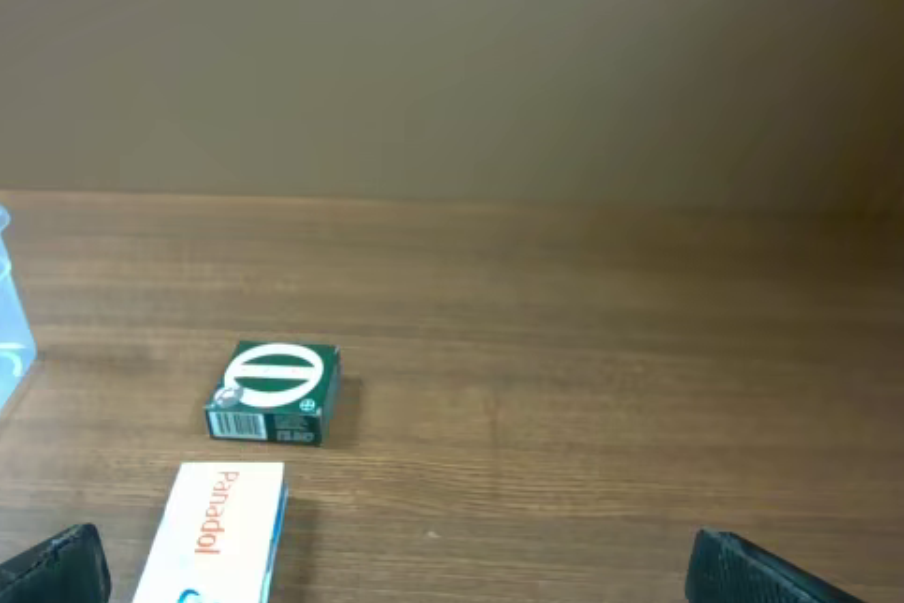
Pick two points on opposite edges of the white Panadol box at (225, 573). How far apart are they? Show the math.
Physical span ≈ 5.2 cm
Endpoints: (146, 560), (270, 581)
Span in the image = √((270 − 146)² + (581 − 560)²) = 126 px
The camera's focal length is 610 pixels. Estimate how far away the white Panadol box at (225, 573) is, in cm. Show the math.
Depth = focal length × physical span / span in the image = 610 × 5.2 / 126 = 25.2 cm
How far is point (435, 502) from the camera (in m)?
0.31
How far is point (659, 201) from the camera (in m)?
0.63
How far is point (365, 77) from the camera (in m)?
0.56
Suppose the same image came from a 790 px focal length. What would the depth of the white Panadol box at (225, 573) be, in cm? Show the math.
Depth = focal length × physical span / span in the image = 790 × 5.2 / 126 = 32.6 cm
